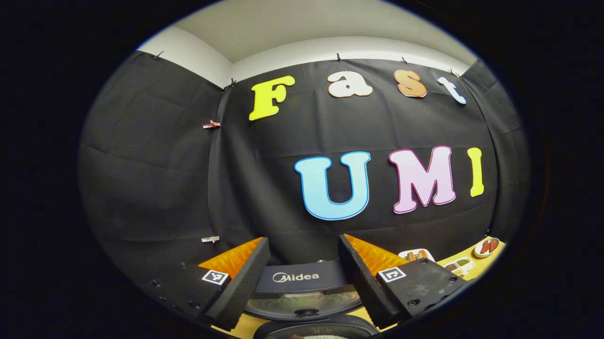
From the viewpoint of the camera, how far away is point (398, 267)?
2.47 inches

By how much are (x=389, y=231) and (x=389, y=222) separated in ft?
0.141

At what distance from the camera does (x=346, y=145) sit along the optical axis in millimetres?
630

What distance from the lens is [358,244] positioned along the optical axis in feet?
0.394

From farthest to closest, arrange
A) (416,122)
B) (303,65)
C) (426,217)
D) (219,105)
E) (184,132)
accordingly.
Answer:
(219,105) > (303,65) > (184,132) > (416,122) > (426,217)

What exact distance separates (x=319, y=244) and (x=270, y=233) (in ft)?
0.782

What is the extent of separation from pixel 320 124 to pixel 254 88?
23.53 inches

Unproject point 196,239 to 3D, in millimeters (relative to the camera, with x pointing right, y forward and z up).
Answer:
(-541, 549, -384)

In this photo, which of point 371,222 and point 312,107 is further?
point 312,107

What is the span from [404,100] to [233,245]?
49.28 inches

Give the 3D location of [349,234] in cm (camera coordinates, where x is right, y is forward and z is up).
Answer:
(19.3, 55.4, -28.6)

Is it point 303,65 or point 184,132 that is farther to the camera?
point 303,65

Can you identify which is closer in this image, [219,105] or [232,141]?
[232,141]

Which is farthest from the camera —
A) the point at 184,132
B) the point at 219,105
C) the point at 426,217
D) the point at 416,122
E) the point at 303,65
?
the point at 219,105

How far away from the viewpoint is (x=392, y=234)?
49.7 centimetres

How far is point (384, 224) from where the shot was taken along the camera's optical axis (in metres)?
0.518

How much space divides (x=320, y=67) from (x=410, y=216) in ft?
3.491

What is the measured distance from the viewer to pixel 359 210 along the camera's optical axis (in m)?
0.561

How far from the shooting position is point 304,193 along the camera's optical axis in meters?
0.646

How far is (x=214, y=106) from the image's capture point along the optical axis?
820mm

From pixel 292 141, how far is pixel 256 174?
0.254 m

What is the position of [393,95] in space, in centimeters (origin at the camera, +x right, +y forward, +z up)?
(46.9, 57.8, 45.5)

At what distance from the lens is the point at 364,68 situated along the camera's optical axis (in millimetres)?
651
